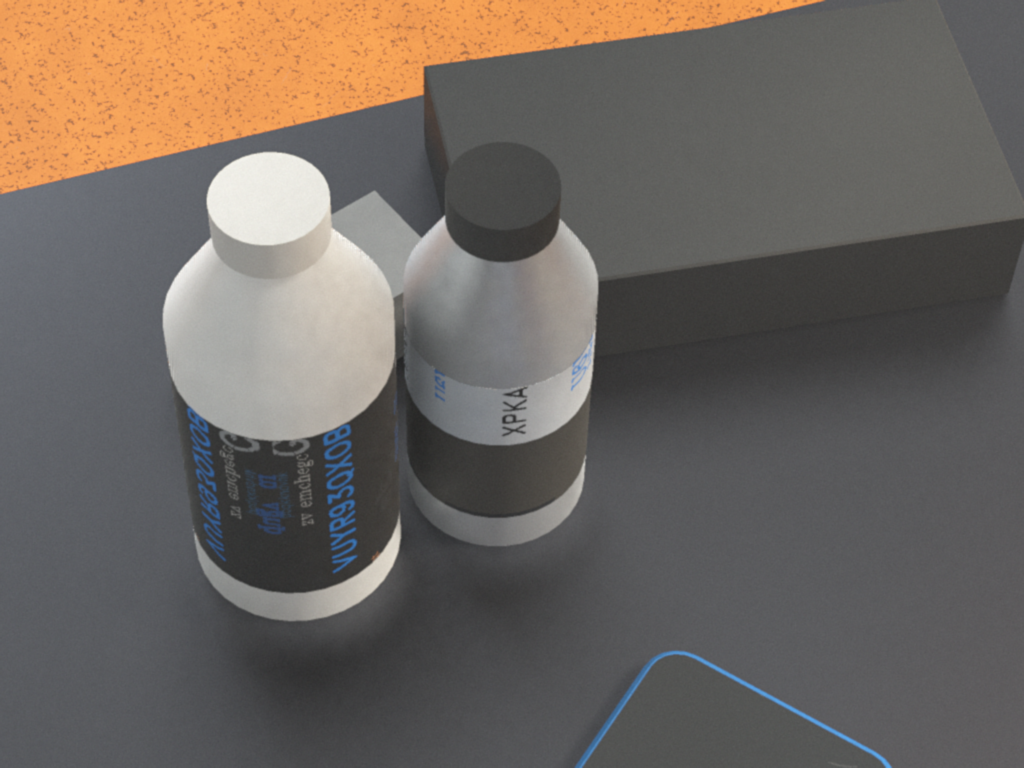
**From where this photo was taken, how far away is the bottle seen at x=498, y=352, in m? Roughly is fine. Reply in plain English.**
0.65 m or so.

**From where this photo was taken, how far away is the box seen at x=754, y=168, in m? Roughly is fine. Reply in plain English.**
0.77 m or so.

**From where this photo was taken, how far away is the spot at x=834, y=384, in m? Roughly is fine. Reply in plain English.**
0.77 m or so.

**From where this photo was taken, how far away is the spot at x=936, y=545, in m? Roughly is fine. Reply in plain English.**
0.73 m or so.

